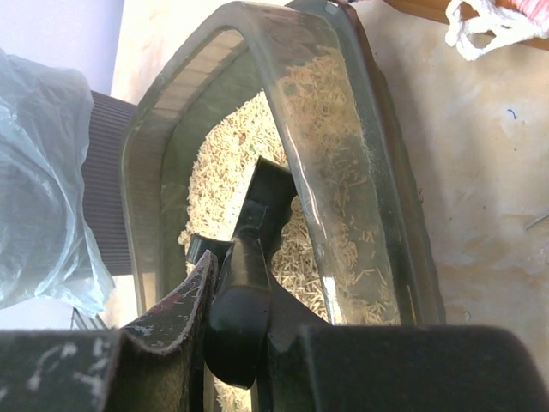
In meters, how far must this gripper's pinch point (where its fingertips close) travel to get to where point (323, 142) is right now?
0.07

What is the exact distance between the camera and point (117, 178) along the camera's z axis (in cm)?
36.2

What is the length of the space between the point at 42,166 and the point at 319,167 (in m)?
0.26

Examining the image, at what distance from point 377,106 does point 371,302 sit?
0.09m

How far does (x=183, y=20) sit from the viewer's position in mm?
534

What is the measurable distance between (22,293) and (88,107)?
0.616 ft

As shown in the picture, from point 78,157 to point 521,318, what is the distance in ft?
1.12

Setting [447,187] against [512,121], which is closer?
[512,121]

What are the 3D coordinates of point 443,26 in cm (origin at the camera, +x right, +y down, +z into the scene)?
(10.2, -10.9, 23.3)

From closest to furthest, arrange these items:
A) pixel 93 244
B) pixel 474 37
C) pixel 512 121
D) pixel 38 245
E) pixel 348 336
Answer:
1. pixel 348 336
2. pixel 474 37
3. pixel 512 121
4. pixel 38 245
5. pixel 93 244

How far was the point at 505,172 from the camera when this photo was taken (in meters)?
0.20

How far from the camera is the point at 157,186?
14.39 inches

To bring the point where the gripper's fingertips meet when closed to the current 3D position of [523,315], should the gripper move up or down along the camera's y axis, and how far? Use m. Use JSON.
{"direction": "down", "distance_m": 0.031}

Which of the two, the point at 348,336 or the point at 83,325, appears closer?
the point at 348,336

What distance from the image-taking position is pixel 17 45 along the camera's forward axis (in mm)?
715

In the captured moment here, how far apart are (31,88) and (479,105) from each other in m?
0.33

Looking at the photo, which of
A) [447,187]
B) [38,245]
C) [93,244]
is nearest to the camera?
[447,187]

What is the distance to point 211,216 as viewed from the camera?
0.35m

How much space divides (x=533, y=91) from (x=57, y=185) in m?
0.35

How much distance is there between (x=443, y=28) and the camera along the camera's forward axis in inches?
9.15

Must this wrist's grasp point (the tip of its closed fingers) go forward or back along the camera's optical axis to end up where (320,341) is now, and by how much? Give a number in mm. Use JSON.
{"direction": "back", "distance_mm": 111}

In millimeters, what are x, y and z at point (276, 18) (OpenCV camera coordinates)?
(1, -99, 197)

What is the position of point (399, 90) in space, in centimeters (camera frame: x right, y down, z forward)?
(8.2, -7.6, 25.1)

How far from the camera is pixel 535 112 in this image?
19.2 centimetres

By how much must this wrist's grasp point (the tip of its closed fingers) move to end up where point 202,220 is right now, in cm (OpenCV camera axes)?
(-5.4, -0.8, 21.0)

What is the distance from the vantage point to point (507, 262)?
19.4 centimetres

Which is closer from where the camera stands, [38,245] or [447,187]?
[447,187]
